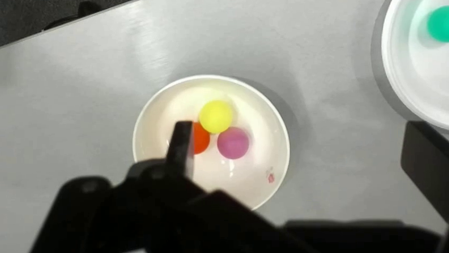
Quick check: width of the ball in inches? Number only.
1.6
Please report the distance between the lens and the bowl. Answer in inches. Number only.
18.1
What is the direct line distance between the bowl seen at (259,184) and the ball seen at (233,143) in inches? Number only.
2.2
